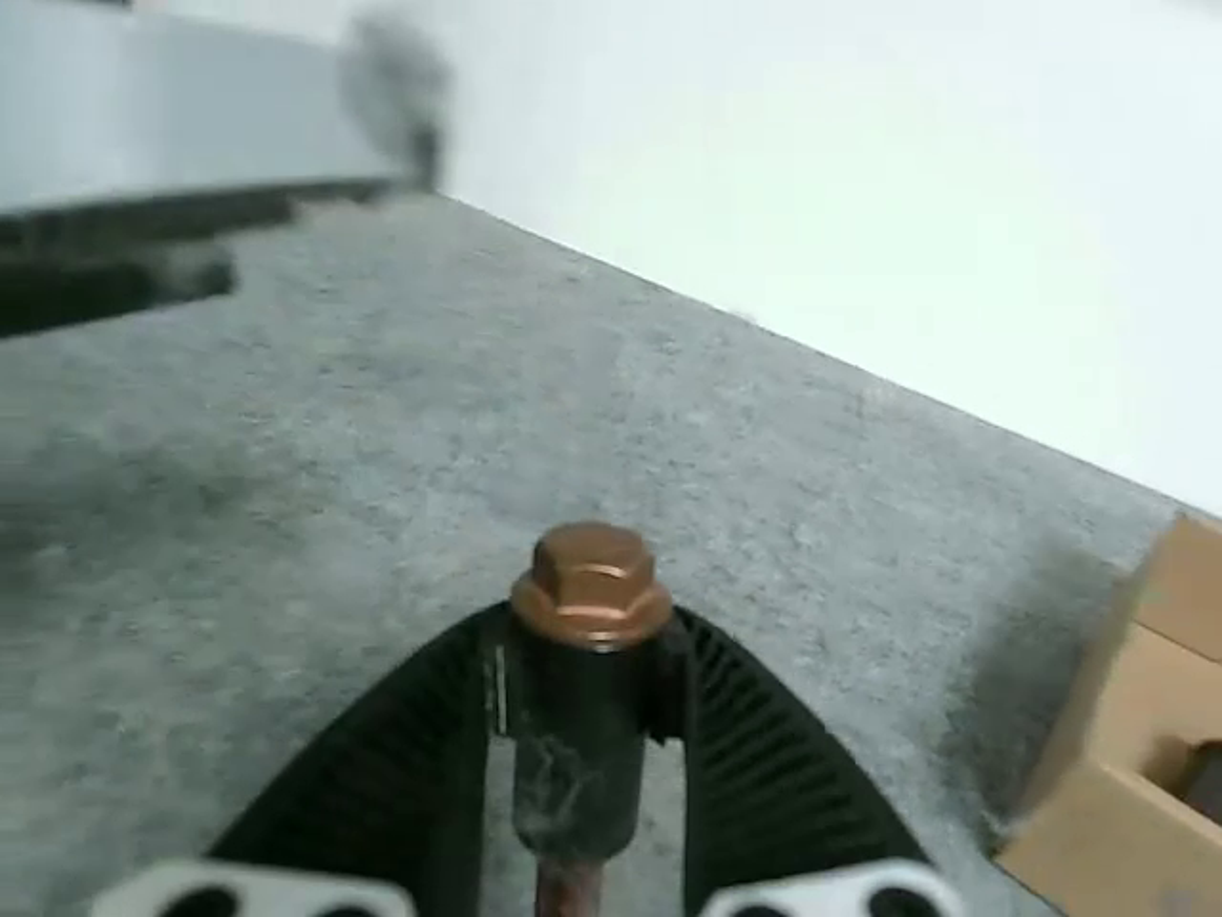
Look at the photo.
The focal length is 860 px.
Does the width of the copper-coloured bolt near (x=594, y=581) exceed 1 cm? Answer in JSON.
Answer: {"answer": true}
What's the z-distance of the black sleeve near (x=571, y=736) from the camera (centimeters)? Answer in JSON.
Answer: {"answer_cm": 11.4}
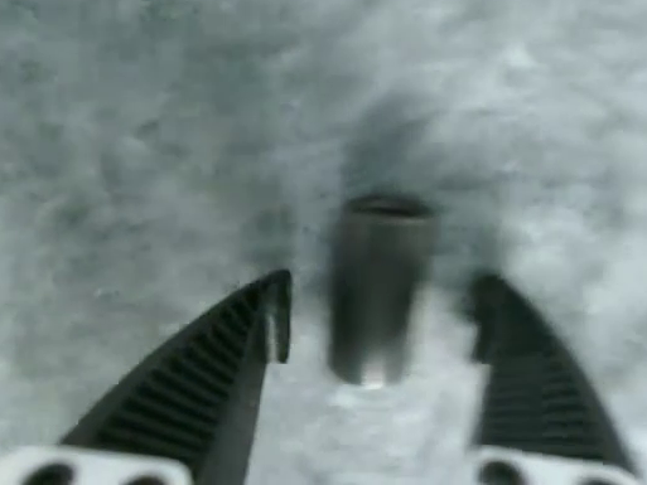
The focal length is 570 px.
Does the width of the dark tube-shaped sleeve near (x=377, y=284) exceed 4 cm? Answer in JSON.
Answer: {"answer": false}
What's the z-distance of the dark tube-shaped sleeve near (x=377, y=284) from the camera (centimeters)? Answer in JSON.
Answer: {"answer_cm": 11.1}
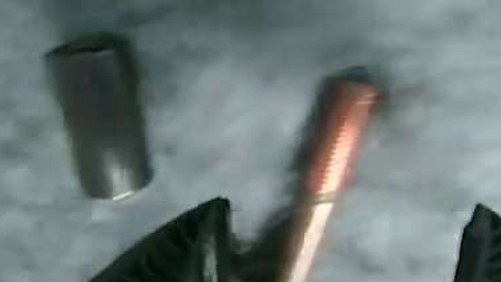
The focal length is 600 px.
Does the width of the dark sleeve near (x=100, y=117) exceed 2.8 cm? Answer in JSON.
Answer: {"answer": false}
What's the z-distance of the dark sleeve near (x=100, y=117) from the camera (centimeters)? Answer in JSON.
Answer: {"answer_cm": 13.0}
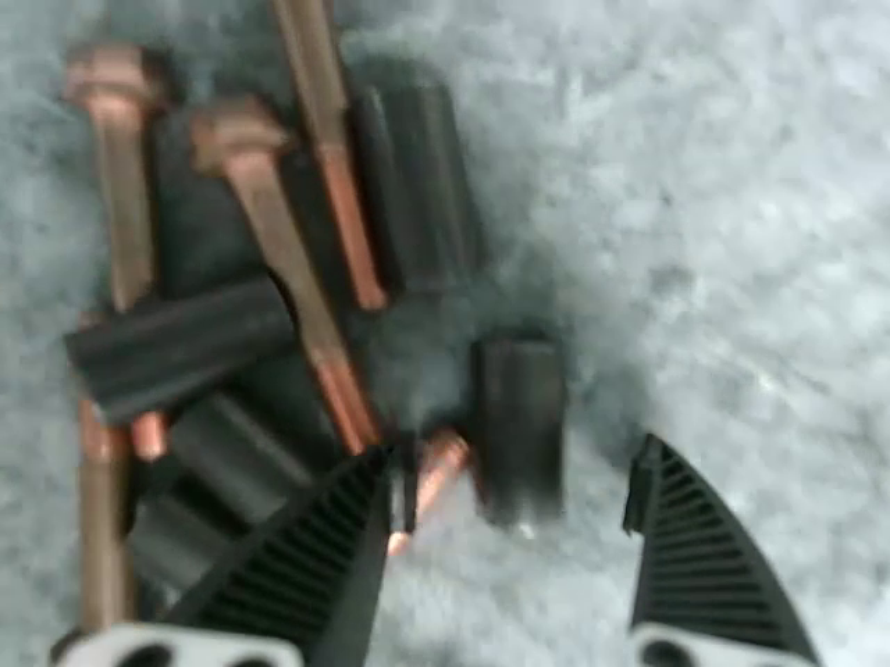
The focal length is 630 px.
What's the z-distance of the sleeve near (x=518, y=403) from the camera (centimeters)? Answer in JSON.
Answer: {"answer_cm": 11.4}
